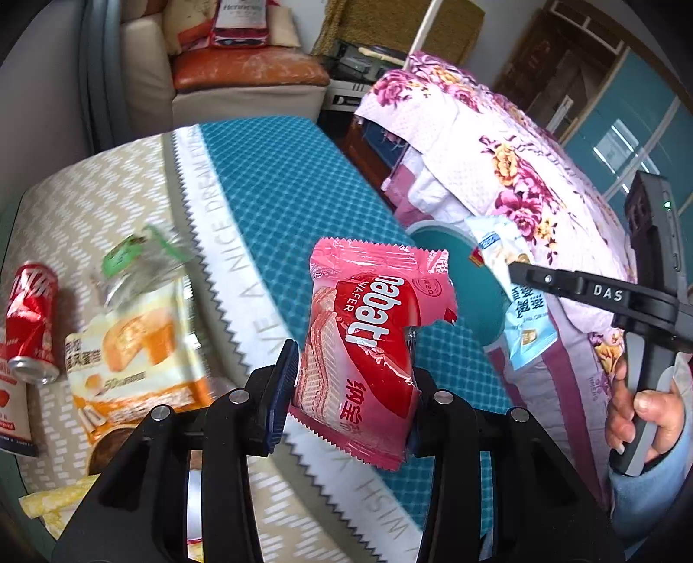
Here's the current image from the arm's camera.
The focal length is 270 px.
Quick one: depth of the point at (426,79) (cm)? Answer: 61.7 cm
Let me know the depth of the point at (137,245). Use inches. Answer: 6.8 in
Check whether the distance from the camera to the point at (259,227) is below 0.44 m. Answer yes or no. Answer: yes
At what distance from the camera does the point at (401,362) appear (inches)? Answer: 3.1 in
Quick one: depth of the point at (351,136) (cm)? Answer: 88.4 cm
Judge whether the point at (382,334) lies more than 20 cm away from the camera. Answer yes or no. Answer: no
